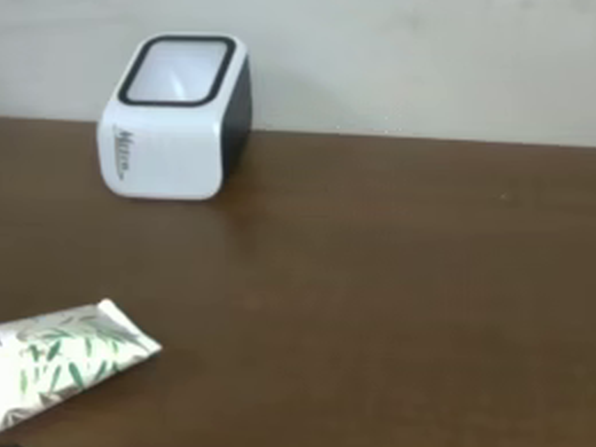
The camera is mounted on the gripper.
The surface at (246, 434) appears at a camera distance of 13.5 in.
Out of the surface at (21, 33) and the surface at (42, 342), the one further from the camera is the surface at (21, 33).
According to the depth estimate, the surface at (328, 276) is 17.8 in from the camera.
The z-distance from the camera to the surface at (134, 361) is 14.5 in.
